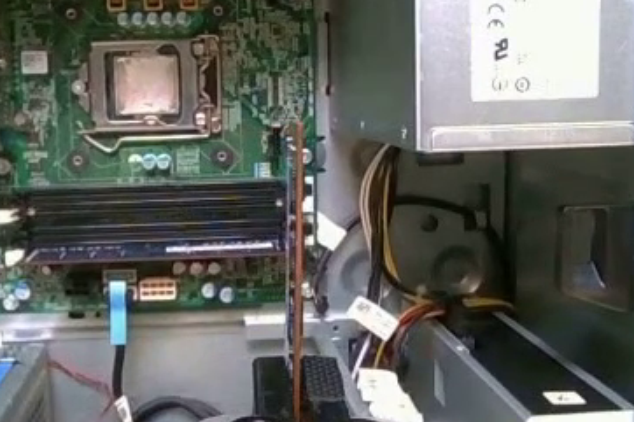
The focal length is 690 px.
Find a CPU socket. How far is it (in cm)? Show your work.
Location: (144, 91)
Opposite edges: (78, 99), (220, 90)
Span in pixels = √((220 − 78)² + (99 − 90)²) = 142 px
Real span ≈ 7.3 cm
Distance from the camera = focal length × real span ÷ span in pixels = 690 × 7.3 ÷ 142 = 35.5 cm
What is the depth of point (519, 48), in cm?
22.3
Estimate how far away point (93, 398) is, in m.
0.391
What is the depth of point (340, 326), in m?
0.382
